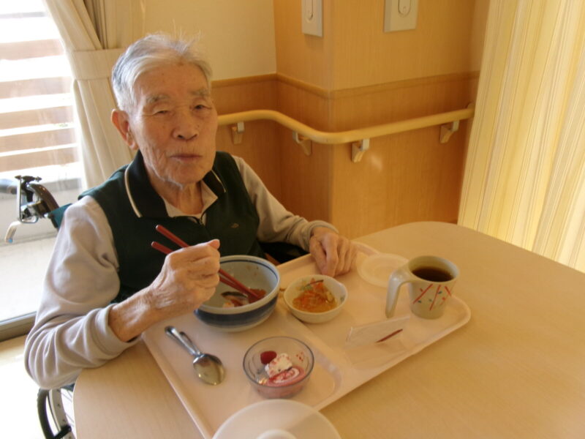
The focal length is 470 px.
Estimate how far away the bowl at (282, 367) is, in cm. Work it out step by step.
Edge pixels: (242, 363), (314, 363)
Actual span ~ 10.0 cm
Span in the image = 314 - 242 = 72 px
Depth = focal length * actual span / span in the image = 470 * 10.0 / 72 = 65.3 cm
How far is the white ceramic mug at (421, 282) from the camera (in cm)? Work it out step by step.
Edge pixels: (387, 286), (453, 286)
Actual span ~ 11.1 cm
Span in the image = 453 - 387 = 66 px
Depth = focal length * actual span / span in the image = 470 * 11.1 / 66 = 79.0 cm
